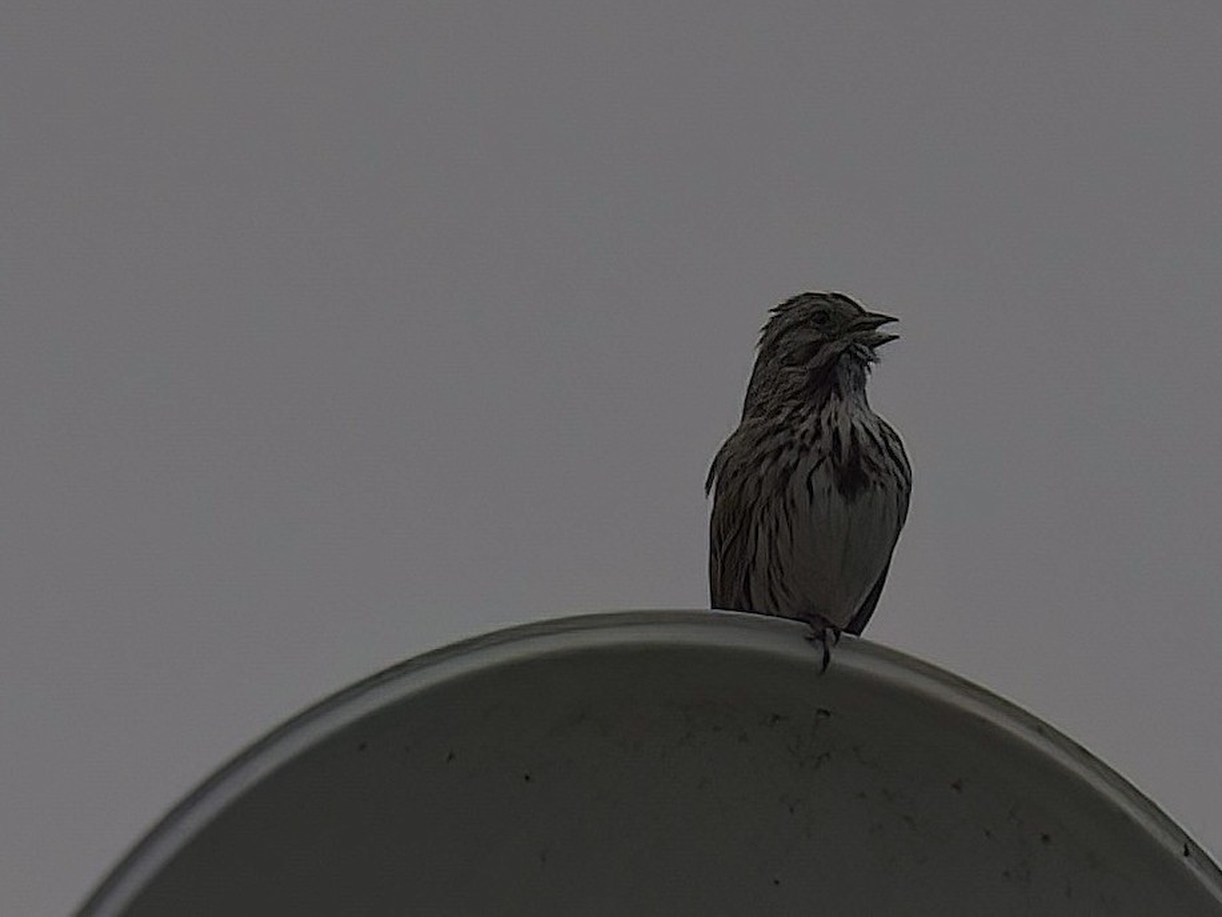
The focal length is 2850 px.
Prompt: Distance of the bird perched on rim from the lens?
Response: approximately 90.0 cm

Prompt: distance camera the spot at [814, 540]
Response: approximately 89.0 cm

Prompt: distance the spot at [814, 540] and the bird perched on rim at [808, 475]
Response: approximately 2.3 cm

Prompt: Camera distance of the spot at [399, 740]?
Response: approximately 56.4 cm

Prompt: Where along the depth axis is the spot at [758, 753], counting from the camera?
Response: approximately 58.2 cm

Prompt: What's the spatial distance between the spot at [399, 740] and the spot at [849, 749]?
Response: approximately 9.3 cm

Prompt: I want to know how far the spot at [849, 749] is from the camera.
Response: approximately 58.8 cm

